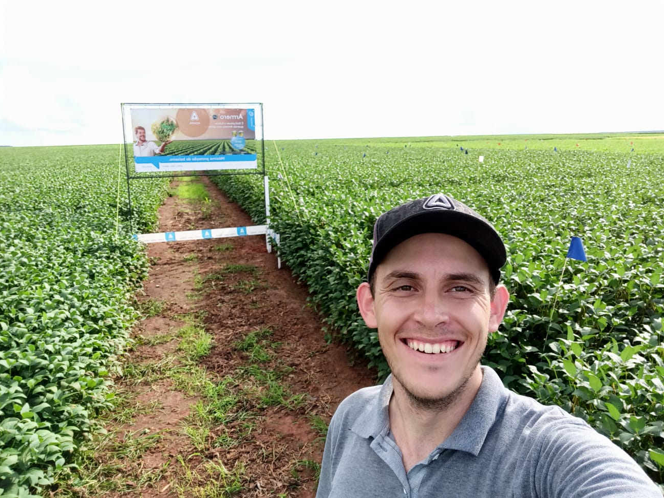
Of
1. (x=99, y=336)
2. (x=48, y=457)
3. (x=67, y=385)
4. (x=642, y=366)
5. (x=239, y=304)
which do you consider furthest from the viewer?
(x=239, y=304)

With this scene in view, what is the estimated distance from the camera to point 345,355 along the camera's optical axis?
578 cm

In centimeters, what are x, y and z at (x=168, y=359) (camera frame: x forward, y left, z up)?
(580, 211, -142)

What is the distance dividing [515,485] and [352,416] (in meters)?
0.63

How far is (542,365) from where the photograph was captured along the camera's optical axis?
311 cm

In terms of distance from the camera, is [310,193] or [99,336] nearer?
[99,336]

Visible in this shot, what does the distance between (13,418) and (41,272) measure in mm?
3306

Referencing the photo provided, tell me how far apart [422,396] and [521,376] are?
2.38 m

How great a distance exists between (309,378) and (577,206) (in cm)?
647

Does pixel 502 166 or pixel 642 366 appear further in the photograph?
pixel 502 166

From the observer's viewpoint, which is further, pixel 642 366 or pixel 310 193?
pixel 310 193

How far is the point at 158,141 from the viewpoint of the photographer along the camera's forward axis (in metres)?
9.66

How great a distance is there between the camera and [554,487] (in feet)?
3.54

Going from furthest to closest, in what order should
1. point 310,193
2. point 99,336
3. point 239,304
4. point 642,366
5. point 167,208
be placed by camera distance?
point 167,208
point 310,193
point 239,304
point 99,336
point 642,366

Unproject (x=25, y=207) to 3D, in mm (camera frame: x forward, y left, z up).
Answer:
(12314, 8408, 1149)

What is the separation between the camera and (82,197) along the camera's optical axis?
44.6ft

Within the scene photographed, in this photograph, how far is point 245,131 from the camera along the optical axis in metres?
10.1

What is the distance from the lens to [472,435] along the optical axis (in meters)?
1.21

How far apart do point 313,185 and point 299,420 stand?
32.7 ft

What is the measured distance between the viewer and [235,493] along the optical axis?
3.67 metres

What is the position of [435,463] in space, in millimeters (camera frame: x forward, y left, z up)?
(1259, -289, -601)

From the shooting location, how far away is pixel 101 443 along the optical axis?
4.09m

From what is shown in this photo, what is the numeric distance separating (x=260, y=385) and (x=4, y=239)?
539 cm
